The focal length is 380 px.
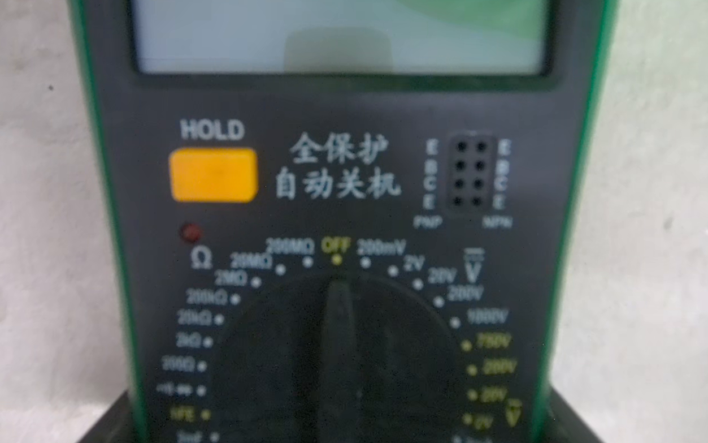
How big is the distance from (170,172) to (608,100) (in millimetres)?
84

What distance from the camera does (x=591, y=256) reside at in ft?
0.29

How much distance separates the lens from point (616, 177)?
0.08 metres

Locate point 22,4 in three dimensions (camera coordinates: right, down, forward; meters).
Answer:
(-0.065, -0.040, 0.066)

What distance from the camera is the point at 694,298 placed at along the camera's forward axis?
0.307ft

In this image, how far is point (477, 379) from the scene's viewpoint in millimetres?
66

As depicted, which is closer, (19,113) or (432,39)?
(432,39)

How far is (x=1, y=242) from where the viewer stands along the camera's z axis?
0.08m

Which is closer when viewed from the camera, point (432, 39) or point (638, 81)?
point (432, 39)

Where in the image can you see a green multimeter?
(341, 168)

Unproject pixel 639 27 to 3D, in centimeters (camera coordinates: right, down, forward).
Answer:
(5.6, -3.6, 7.3)

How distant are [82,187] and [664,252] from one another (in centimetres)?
12.9

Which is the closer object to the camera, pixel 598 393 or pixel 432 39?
pixel 432 39

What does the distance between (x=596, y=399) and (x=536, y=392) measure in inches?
1.85

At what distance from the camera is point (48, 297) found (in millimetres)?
87

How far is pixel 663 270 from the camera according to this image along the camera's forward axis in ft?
0.30

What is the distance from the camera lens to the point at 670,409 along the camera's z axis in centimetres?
10.4

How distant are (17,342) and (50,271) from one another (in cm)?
2.0
